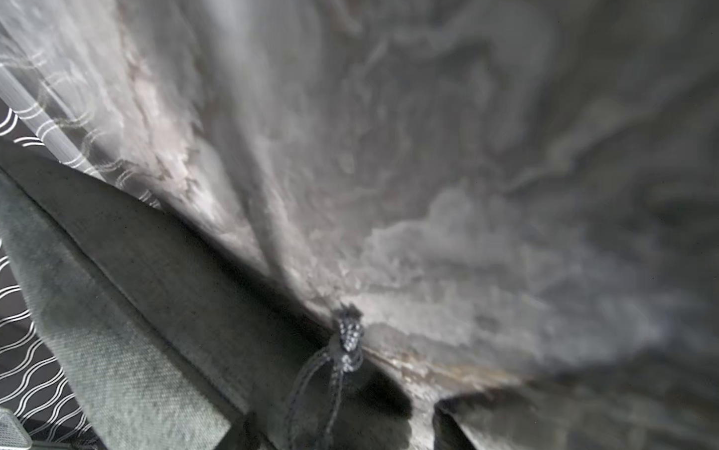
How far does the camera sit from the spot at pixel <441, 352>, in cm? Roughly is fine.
It's roughly 7 centimeters from the lens.

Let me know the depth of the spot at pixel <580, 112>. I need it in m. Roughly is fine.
Roughly 0.03 meters from the viewpoint.

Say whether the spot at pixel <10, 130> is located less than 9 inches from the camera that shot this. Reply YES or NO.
NO.

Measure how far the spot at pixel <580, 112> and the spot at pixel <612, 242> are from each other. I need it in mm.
Somewhere around 12 millimeters.

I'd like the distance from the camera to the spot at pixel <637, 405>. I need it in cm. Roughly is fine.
It's 4 centimeters away.

